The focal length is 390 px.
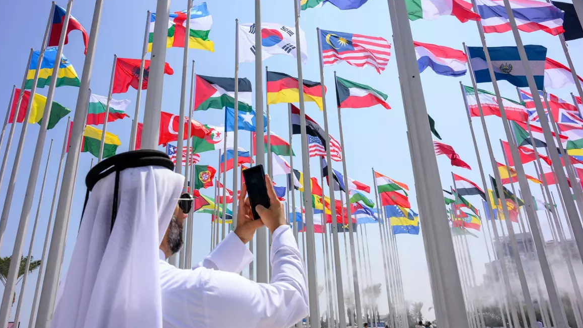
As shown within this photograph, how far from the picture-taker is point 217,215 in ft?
54.5

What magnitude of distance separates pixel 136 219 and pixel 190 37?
30.5 ft

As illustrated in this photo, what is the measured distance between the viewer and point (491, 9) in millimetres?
10193

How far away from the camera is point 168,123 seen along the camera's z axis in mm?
12281

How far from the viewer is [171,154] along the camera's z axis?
14.0 meters

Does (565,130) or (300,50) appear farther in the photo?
(565,130)

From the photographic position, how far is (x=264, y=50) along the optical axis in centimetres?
1042

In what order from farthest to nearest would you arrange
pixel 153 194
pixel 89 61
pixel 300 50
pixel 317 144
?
1. pixel 317 144
2. pixel 300 50
3. pixel 89 61
4. pixel 153 194

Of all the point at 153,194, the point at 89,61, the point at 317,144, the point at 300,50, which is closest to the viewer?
the point at 153,194

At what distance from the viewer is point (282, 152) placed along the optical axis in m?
13.9

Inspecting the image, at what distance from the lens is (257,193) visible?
182cm

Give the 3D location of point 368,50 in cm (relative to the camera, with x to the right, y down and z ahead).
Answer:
(210, -311, 1073)

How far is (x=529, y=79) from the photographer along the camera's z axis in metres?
8.09

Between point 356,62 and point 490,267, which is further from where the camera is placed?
point 490,267

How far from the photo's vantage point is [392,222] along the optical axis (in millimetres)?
27963

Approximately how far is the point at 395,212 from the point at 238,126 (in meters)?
15.1

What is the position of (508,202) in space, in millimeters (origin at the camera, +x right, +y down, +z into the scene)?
(13096, 2338, 23649)

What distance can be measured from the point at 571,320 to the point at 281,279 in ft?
193

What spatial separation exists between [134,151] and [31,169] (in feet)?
26.8

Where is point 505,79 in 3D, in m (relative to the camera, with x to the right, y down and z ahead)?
(6.10, -2.40, 11.16)

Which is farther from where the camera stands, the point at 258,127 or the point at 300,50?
the point at 300,50

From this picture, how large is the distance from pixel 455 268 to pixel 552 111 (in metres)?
14.2

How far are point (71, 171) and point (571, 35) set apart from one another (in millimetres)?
11190
